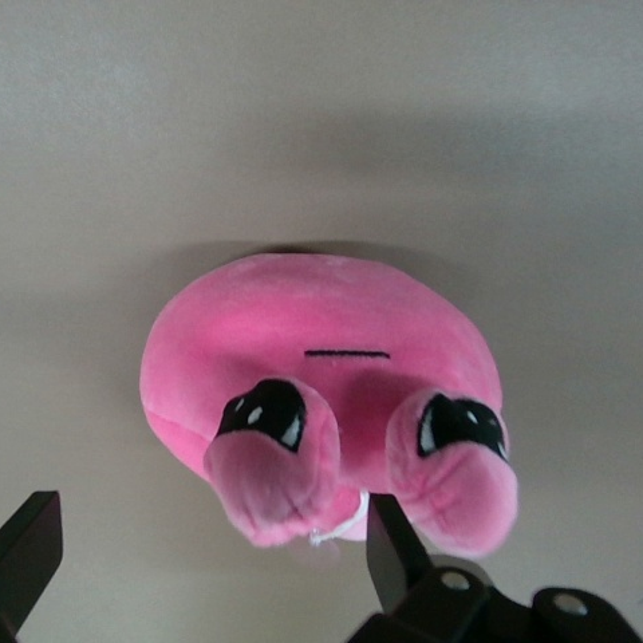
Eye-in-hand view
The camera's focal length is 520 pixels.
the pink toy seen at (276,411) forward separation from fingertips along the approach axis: 1.9 centimetres.
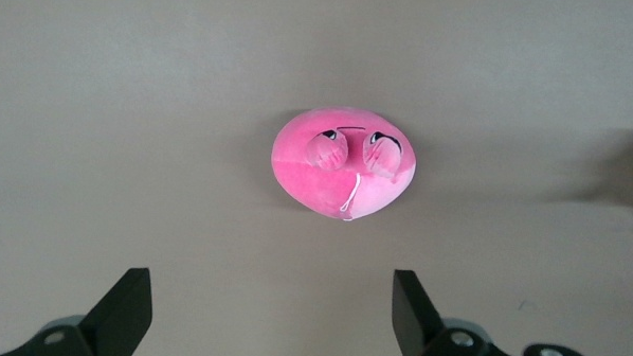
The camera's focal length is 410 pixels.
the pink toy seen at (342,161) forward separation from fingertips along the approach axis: 29.4 centimetres.
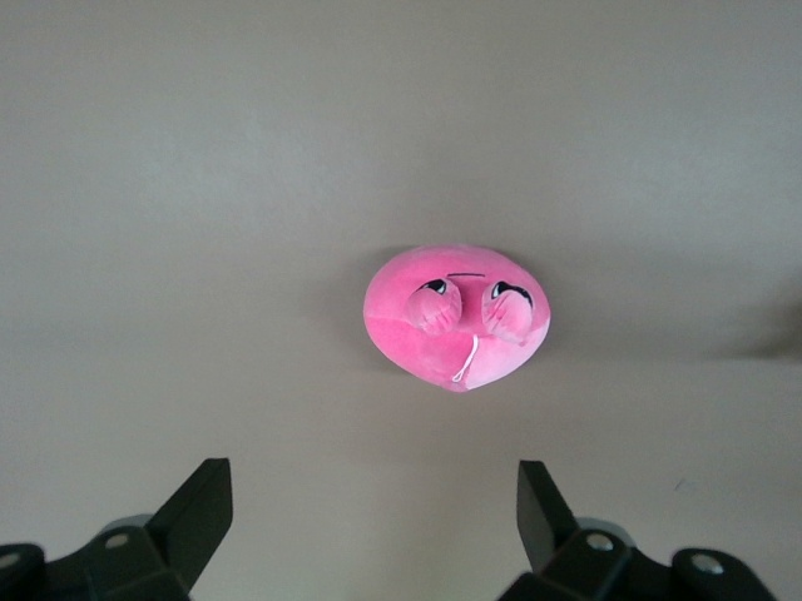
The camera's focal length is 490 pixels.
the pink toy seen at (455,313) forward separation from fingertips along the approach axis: 24.7 centimetres.
